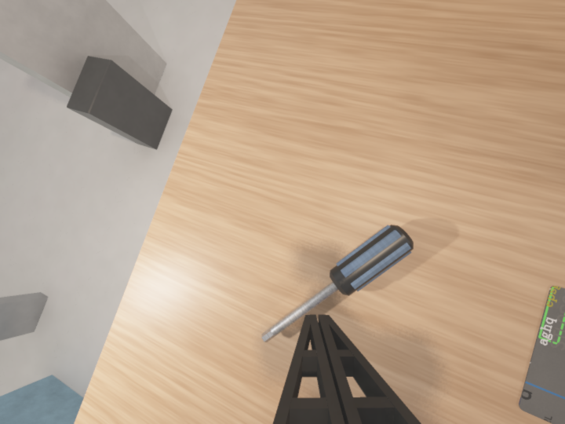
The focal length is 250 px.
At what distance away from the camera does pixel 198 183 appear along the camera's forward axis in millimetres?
256

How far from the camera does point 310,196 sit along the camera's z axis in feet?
0.738

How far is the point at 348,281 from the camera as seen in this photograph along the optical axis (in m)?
0.184

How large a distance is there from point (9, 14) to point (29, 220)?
1.176 meters

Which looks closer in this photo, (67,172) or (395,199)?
(395,199)

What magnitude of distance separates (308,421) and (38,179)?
7.089ft

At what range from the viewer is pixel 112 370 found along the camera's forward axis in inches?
9.77

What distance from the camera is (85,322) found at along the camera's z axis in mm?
1321

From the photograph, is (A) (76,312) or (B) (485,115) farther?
(A) (76,312)

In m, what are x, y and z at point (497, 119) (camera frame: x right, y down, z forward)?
(0.169, -0.072, 0.197)

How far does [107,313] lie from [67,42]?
4.052 feet

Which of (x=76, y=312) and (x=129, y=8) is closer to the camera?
(x=76, y=312)

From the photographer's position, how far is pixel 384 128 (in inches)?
8.57

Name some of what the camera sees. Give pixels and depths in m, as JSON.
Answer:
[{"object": "screwdriver", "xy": [355, 272], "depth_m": 0.183}]

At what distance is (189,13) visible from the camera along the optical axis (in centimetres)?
146.7

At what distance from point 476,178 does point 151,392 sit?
33.7 cm

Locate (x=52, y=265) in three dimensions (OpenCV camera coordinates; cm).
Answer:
(-130.9, 30.7, 143.6)

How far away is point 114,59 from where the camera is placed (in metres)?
1.188
